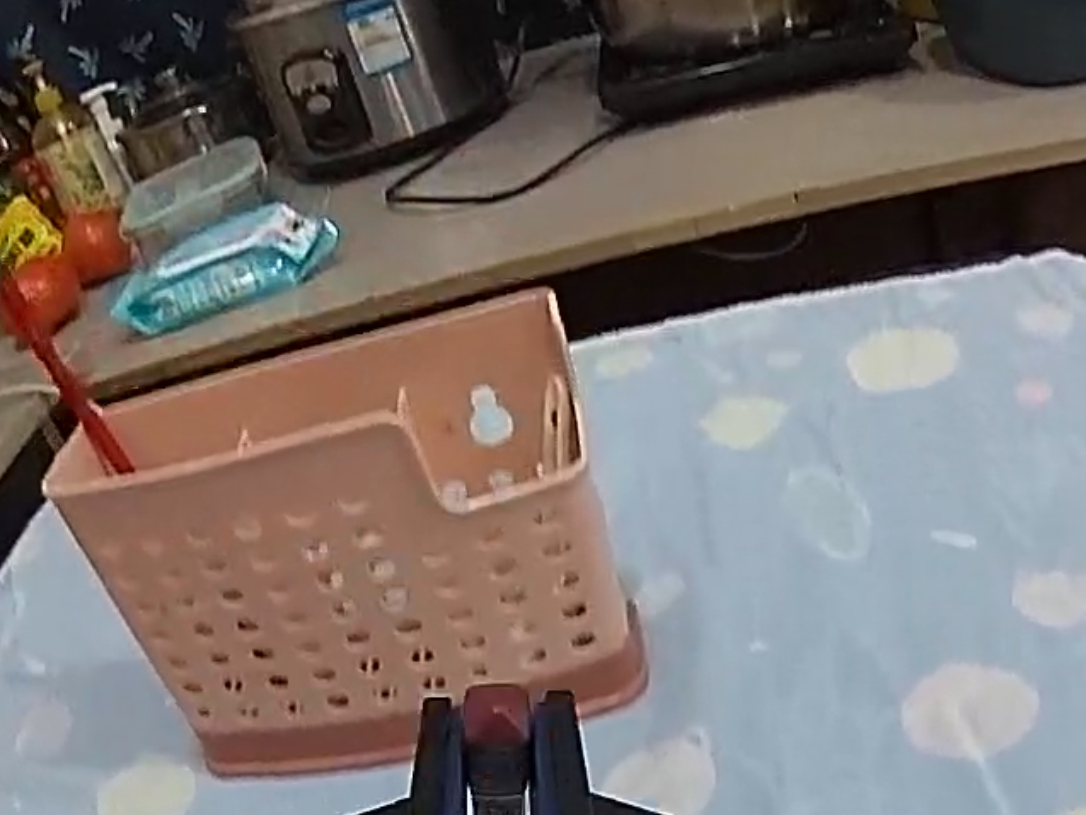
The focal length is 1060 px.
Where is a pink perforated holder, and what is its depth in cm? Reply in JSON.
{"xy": [365, 529], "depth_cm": 34.7}
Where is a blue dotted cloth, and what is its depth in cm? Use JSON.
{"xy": [1018, 682], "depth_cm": 33.2}
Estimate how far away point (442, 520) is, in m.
0.345
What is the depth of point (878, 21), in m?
0.813
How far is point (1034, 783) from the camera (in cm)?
29.9
